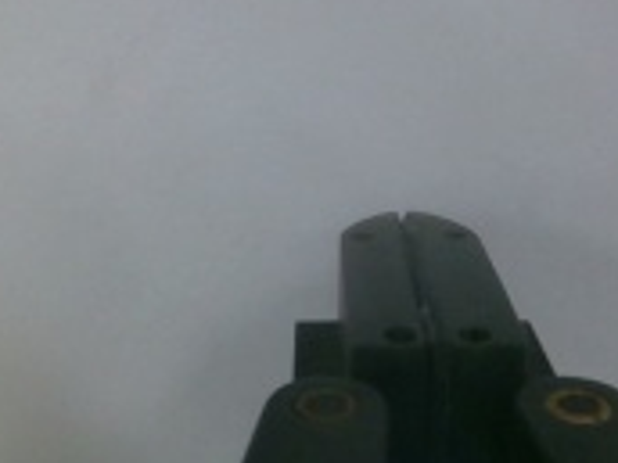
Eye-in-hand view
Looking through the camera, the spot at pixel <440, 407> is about 74 mm away.
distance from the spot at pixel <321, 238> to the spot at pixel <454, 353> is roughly 46 mm
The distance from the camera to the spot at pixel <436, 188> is 115 mm.
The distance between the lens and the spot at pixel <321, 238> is 116 mm.
